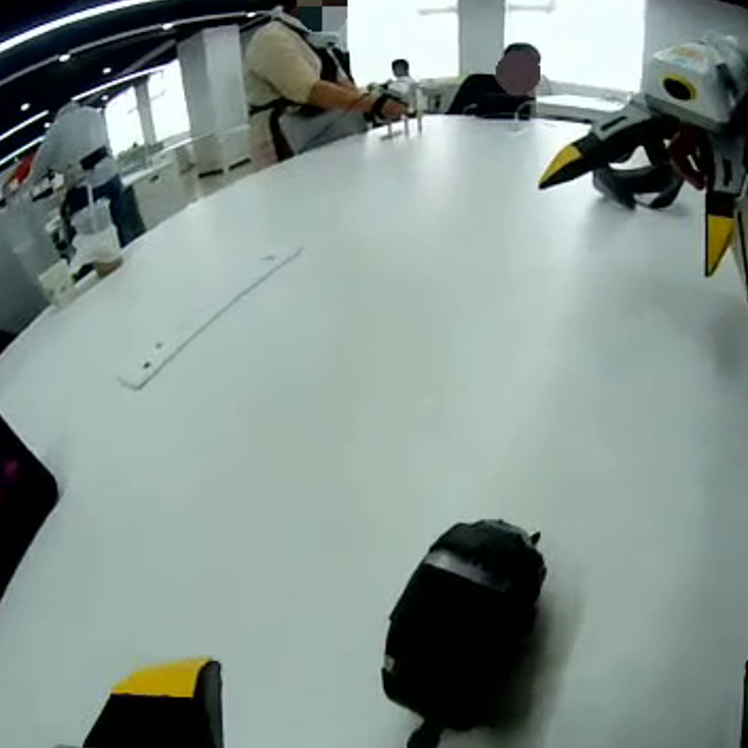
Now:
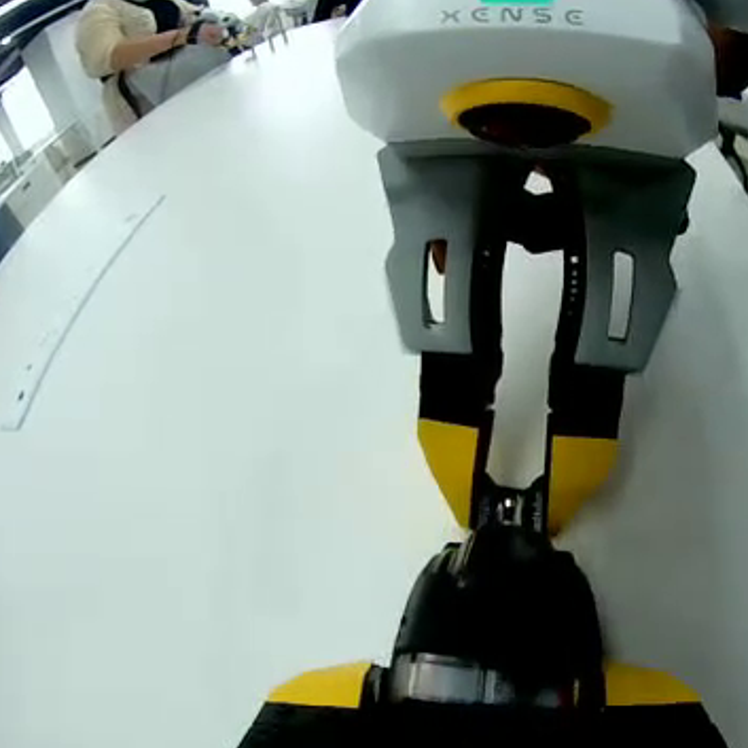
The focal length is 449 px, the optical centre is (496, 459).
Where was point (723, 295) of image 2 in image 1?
[711, 433]
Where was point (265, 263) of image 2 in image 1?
[379, 339]
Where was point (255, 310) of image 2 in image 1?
[365, 371]
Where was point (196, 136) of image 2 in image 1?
[331, 204]
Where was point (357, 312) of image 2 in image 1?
[440, 394]
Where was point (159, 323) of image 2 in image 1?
[287, 356]
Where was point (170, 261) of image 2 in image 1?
[301, 310]
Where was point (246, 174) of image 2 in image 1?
[373, 258]
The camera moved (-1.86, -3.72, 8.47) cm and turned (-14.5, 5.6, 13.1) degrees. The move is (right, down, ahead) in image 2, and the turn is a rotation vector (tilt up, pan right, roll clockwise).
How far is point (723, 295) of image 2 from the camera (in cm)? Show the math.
Same point in image 1: (711, 433)
Lens distortion: too large to triangulate
Depth ≈ 23.4 cm
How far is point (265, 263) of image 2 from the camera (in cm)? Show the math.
Same point in image 1: (379, 339)
Lens distortion: too large to triangulate
Depth ≈ 25.4 cm
